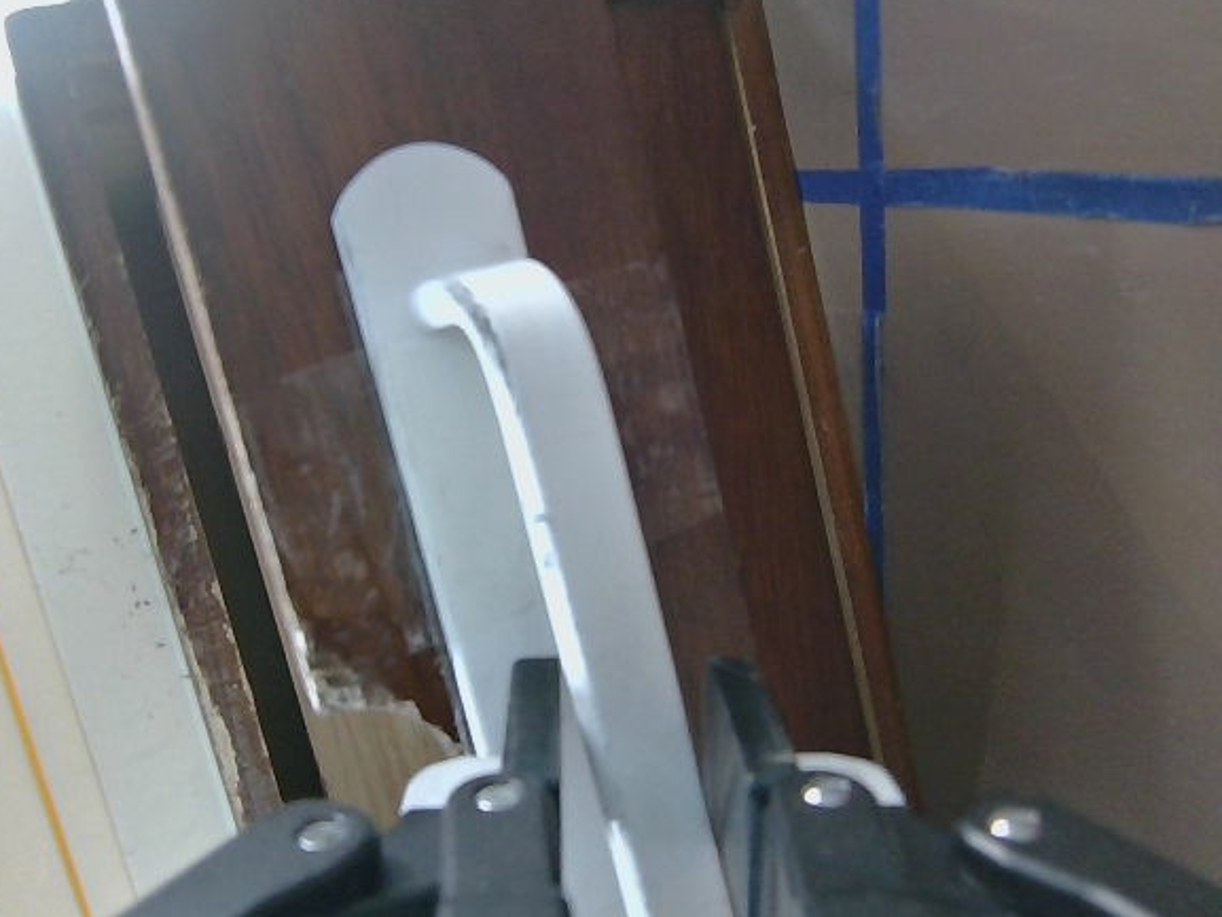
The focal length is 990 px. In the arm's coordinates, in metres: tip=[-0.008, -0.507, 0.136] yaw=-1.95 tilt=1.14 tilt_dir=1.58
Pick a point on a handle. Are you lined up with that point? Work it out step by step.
Handle: pixel (545, 570)
Going straight down, the gripper lands at: (1218, 476)
Error right in the picture ≈ 0.006 m (measured parallel to the ground, though from here the point appears left of the landing spot)
Error up in the picture ≈ 0.037 m (measured parallel to the ground, though from here the point appears below the landing spot)
Picture right, in the arm's axes = (cos(yaw), sin(yaw)) = (cos(-1.95), sin(-1.95)) = (-0.370, -0.929)
Picture up, in the arm's axes = (-sin(yaw), cos(yaw)) = (0.929, -0.370)
Move = error right × picture right + error up × picture up = 0.006 × (-0.370, -0.929) + 0.037 × (0.929, -0.370) = (0.032, -0.019) m
New position = tip + move = (-0.008, -0.507) + (0.032, -0.019) = (0.024, -0.526) m
Distance to move = √(0.032² + (-0.019)²) = 0.037 m
Lined up (within 0.02 m)? 0.037 ≥ 0.02, so no
